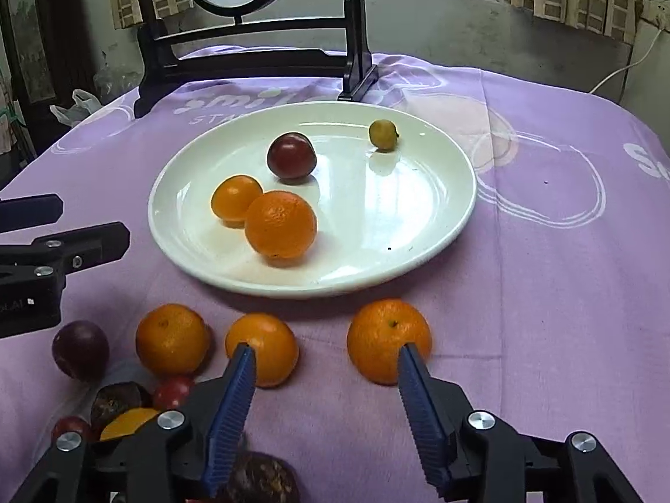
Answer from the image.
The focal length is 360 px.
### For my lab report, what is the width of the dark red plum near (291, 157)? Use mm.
It's about 40 mm across.

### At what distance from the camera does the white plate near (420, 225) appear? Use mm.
Roughly 251 mm.

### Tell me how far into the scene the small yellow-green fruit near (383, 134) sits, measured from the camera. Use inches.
The camera is 12.3 in from the small yellow-green fruit near (383, 134).

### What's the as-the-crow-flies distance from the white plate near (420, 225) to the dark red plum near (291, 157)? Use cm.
My estimate is 11.4 cm.

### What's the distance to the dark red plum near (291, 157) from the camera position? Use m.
Its depth is about 0.280 m.

